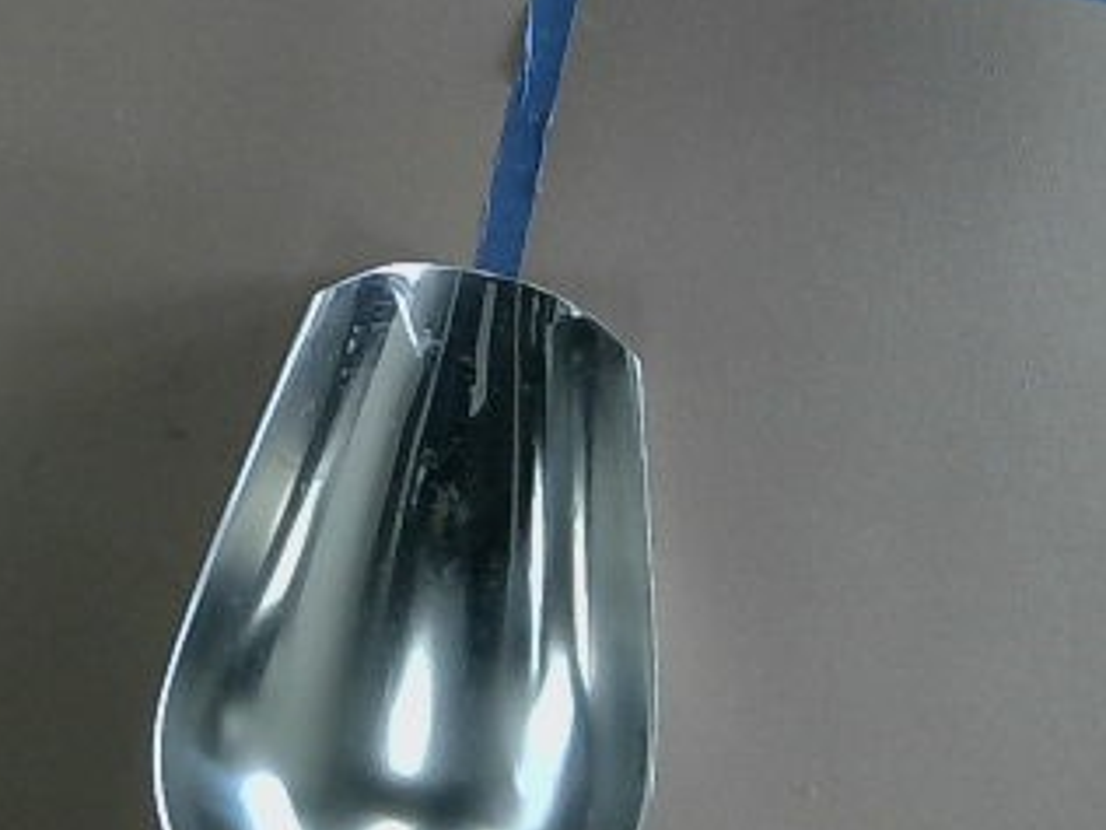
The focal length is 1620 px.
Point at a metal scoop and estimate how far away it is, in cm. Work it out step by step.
Location: (411, 681)
Edge pixels: (162, 705), (652, 705)
Size in pixels = 652 - 162 = 490 px
Actual size ≈ 9.9 cm
Distance = focal length × actual size / size in pixels = 1620 × 9.9 / 490 = 32.7 cm
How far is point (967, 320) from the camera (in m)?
0.351
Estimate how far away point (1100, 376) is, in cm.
34.9
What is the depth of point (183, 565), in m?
0.359
